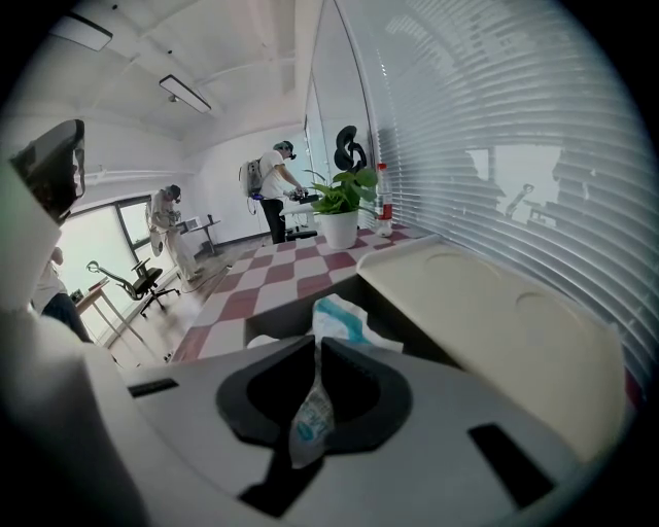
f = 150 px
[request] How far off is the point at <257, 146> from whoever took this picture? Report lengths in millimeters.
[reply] The depth is 2901 mm.
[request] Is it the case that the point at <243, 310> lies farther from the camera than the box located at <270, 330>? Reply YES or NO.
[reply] YES
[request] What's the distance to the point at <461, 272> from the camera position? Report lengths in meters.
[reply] The point at <461, 272> sits about 0.13 m away.
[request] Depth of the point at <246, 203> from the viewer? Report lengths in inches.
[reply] Somewhere near 133 in.
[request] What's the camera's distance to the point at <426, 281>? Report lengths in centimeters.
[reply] 13 cm, roughly.
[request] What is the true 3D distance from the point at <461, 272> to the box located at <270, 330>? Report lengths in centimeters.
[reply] Straight line: 21 cm.
